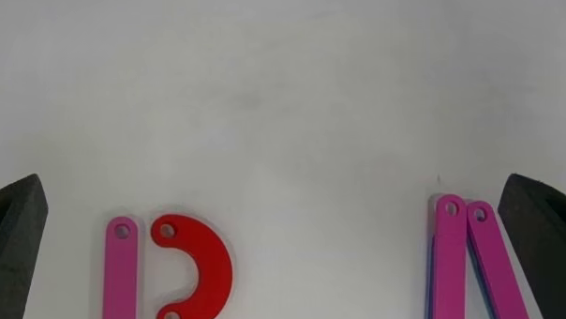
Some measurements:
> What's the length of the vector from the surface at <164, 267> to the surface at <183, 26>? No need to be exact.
156 mm
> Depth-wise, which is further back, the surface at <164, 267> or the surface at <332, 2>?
The surface at <332, 2>
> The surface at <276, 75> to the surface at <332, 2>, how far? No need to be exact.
71 mm
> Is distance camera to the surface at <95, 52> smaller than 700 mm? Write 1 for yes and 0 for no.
1
